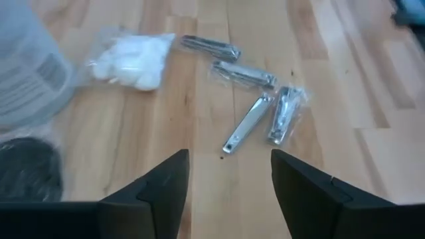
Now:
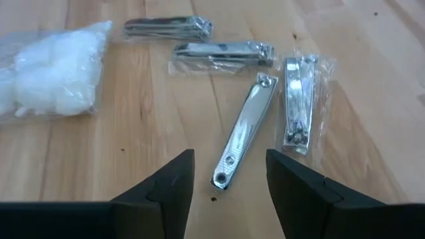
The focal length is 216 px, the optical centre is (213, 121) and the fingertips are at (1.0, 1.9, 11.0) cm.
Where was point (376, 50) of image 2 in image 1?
[339, 95]
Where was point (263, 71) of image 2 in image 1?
[266, 91]
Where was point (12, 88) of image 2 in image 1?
[112, 66]
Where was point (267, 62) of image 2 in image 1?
[270, 86]
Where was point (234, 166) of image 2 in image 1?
[237, 142]
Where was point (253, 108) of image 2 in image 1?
[255, 112]
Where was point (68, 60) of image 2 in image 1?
[149, 55]
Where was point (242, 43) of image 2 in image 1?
[257, 71]
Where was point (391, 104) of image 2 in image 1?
[337, 129]
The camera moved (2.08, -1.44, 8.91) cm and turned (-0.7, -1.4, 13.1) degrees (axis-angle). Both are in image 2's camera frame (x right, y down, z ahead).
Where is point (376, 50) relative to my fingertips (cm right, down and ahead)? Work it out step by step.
In image 1: (339, 95)
Lens distortion: small
Without the rotation = (339, 95) rotated by (0.7, 1.4, -13.1) degrees = (337, 63)
Parallax in x = 337 - 376 = -39 px
Pixels from centre = 337 - 213 = 124 px
Depth = (focal length · move right - pixels from centre · move ahead) / parallax = (216 · 2.08 - 124 · 8.91) / (-39) = (449.28 - 1104.84) / (-39) = -655.56 / (-39) = 16.8 cm
Right of the camera = (x - centre x) · depth / focal length = (376 - 213) · 16.8 / 216 = 12.7 cm
Down from the camera = (y - centre y) · depth / focal length = (50 - 121) · 16.8 / 216 = -5.5 cm
Offset = (right, down, depth) - fingertips = (12.7, -5.5, 16.8) - (1.0, 1.9, 11.0) = (11.7, -7.4, 5.8) cm
Would the fingertips close on that exact spot? no
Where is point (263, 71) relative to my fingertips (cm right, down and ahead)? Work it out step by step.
In image 1: (266, 91)
Lens distortion: small
Without the rotation = (266, 91) rotated by (0.7, 1.4, -13.1) degrees = (263, 76)
Parallax in y = 76 - 71 = 5 px, too small to triangulate
Estimated depth ≈ 16.2 cm
Right of the camera = (x - centre x) · depth / focal length = (263 - 213) · 16.2 / 216 = 3.8 cm
Down from the camera = (y - centre y) · depth / focal length = (71 - 121) · 16.2 / 216 = -3.8 cm
Offset = (right, down, depth) - fingertips = (3.8, -3.8, 16.2) - (1.0, 1.9, 11.0) = (2.8, -5.7, 5.2) cm
Would the fingertips close on that exact spot? no
